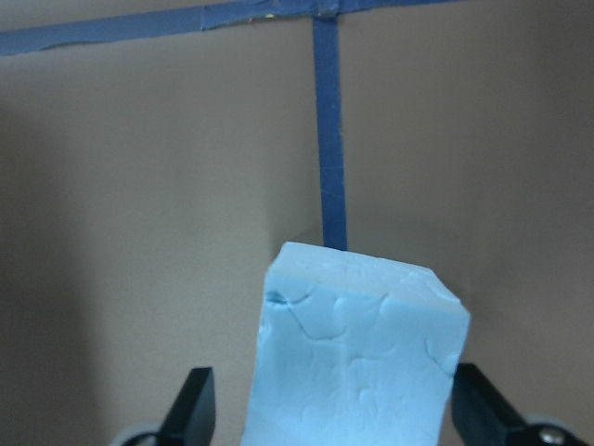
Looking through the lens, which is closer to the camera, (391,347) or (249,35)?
(391,347)

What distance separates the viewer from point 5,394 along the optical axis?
20.9 centimetres

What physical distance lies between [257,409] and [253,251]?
7.3 cm

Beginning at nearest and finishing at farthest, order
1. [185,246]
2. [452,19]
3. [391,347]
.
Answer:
1. [391,347]
2. [452,19]
3. [185,246]

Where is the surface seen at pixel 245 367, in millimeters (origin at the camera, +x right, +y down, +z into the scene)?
(-26, 66, 193)

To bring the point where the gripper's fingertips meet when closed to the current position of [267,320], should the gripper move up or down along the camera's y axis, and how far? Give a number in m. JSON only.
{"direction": "up", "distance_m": 0.031}

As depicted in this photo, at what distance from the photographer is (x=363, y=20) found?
16.8 centimetres

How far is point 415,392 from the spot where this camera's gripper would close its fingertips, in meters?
0.05

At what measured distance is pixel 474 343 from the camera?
180mm

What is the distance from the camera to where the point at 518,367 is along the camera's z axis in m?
0.18

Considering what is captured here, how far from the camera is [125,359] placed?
0.654ft

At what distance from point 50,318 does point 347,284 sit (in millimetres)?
154

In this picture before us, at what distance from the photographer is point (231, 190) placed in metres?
0.18

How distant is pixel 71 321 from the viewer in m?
0.20

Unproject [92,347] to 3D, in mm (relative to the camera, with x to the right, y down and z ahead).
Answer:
(-98, 60, 201)

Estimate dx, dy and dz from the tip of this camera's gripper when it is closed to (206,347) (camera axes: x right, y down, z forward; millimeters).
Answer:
(-54, -3, 34)

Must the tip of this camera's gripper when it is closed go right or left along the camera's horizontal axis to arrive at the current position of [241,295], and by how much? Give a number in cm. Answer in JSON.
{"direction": "left", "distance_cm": 3.8}

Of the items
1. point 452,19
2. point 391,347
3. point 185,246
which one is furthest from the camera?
point 185,246

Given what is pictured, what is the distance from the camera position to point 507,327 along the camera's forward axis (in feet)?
0.58

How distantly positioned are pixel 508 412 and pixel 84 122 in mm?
191

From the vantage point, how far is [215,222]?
18.6 centimetres

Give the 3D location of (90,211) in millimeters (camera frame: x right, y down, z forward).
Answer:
(-95, -4, 192)

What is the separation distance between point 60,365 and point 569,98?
25.0 cm

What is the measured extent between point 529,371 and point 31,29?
25.7 cm

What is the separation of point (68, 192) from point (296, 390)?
13.8 centimetres

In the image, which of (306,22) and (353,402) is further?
(306,22)

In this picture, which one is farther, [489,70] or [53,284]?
[53,284]
